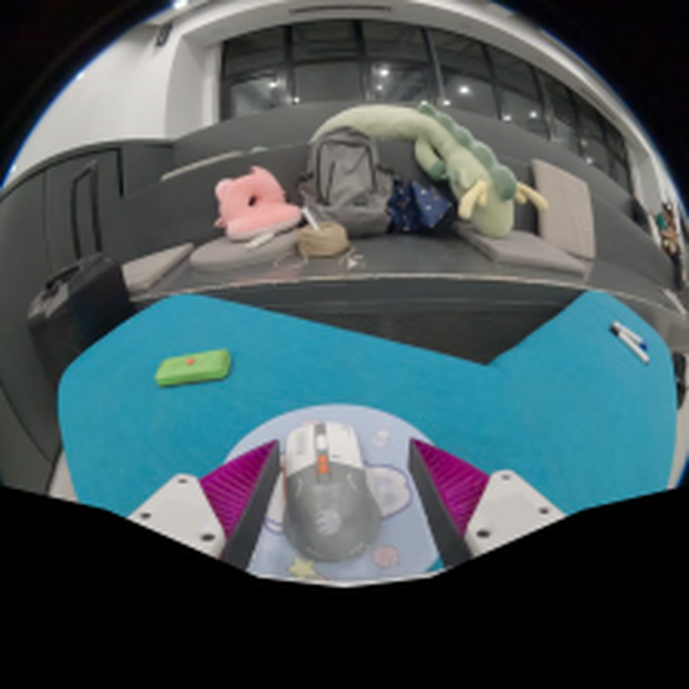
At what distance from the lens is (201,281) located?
0.666 m

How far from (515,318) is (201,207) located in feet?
4.270

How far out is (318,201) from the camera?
2.832 feet

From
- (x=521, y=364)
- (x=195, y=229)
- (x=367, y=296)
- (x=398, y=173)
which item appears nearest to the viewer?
(x=521, y=364)

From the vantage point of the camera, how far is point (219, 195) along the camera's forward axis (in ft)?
2.759

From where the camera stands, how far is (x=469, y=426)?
242mm

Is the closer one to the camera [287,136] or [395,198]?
[395,198]

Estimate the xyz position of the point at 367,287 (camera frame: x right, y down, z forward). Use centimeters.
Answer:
(5.2, -12.8, 61.0)

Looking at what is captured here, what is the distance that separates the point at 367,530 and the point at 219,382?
9.88 inches

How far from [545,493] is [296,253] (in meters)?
0.838

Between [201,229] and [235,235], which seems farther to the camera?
[201,229]

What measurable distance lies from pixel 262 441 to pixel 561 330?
51.2 cm

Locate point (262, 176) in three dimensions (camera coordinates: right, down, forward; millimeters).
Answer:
(-331, -673, 900)

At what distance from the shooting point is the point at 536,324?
0.634 metres

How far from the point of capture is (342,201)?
84.0 cm

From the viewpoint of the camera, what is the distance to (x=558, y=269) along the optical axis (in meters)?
0.662

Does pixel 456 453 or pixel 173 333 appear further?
pixel 173 333

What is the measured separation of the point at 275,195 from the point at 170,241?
596 mm

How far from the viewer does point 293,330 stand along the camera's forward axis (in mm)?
416

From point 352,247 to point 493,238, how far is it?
51.6 cm

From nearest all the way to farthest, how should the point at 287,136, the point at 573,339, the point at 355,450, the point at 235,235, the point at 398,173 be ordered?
1. the point at 355,450
2. the point at 573,339
3. the point at 235,235
4. the point at 398,173
5. the point at 287,136

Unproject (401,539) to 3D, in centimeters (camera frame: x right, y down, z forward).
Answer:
(4.1, 14.3, 15.4)

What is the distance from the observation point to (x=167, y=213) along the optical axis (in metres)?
0.974
